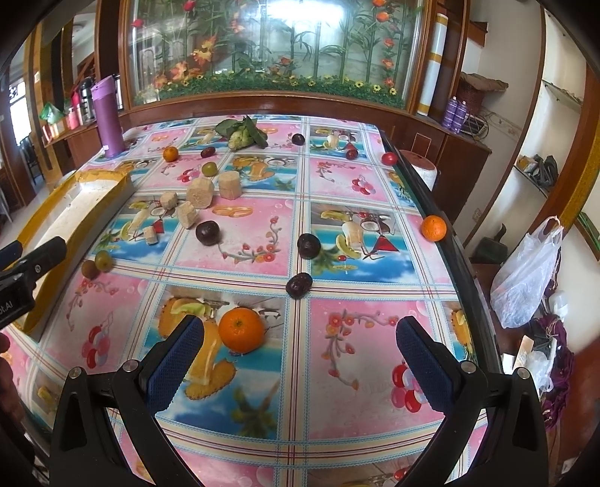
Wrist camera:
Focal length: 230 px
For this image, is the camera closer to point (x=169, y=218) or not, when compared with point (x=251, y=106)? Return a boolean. true
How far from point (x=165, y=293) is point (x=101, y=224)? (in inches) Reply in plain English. approx 6.7 inches
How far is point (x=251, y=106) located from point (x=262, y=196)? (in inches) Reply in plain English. They're about 42.2 inches apart.
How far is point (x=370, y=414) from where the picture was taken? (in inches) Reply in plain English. About 5.4 inches from the camera.
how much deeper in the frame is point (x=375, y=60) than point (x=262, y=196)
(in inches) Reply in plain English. Point (x=375, y=60) is farther by 24.5 inches.
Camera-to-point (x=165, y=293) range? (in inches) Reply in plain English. Maybe 7.7 inches.
